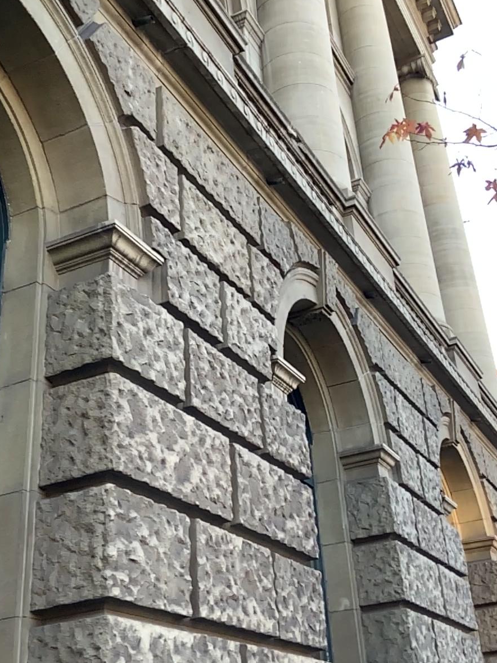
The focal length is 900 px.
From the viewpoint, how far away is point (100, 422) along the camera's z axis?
3.89 meters

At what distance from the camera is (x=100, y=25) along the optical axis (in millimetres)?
4729

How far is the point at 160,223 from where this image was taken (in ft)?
15.7

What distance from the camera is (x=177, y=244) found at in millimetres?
4892

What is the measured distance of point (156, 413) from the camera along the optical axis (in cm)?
423

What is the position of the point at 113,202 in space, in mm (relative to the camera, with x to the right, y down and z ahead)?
(-678, -650, 4483)

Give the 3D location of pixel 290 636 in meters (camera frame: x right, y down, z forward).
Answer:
(0.23, 1.65, 4.92)

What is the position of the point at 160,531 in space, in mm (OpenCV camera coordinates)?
(-388, 876, 3984)

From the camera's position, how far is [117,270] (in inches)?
171

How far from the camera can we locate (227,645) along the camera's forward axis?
4228 mm

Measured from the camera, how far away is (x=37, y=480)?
12.3 feet

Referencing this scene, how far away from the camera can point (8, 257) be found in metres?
4.34
